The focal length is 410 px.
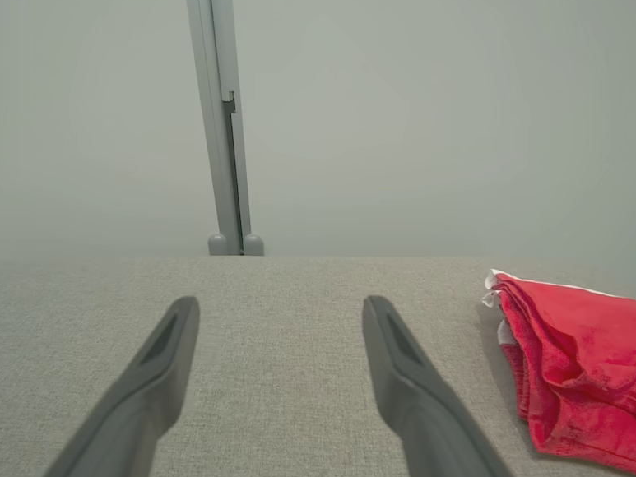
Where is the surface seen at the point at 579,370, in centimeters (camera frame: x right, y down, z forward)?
(15.0, 7.6, 24.2)

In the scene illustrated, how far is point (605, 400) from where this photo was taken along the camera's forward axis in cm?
24.4

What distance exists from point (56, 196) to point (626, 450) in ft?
2.920

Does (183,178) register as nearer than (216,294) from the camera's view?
No

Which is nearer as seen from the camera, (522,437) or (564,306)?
(522,437)

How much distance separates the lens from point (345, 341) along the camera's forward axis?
0.329 m

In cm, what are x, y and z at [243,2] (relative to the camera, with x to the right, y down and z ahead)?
(-11.2, -35.1, 62.0)

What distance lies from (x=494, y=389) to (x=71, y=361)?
1.050 feet

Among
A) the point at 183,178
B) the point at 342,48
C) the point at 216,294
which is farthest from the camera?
the point at 183,178

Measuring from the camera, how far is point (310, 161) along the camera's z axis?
730 mm

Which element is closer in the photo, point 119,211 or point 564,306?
point 564,306

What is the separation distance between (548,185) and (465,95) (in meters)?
0.223

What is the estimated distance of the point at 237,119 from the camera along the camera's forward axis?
2.292 ft

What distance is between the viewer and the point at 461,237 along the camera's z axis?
0.797 metres

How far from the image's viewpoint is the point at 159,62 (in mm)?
655

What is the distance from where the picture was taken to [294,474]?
22.4 cm

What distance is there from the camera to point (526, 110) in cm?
69.2

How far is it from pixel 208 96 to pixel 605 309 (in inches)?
24.17

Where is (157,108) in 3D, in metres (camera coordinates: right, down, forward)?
(-0.277, -0.223, 0.688)

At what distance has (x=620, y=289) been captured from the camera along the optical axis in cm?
43.7

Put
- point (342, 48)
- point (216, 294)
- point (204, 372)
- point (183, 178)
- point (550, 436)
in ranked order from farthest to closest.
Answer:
1. point (183, 178)
2. point (342, 48)
3. point (216, 294)
4. point (204, 372)
5. point (550, 436)

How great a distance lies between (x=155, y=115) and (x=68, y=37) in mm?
176

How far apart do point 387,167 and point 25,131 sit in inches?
25.92
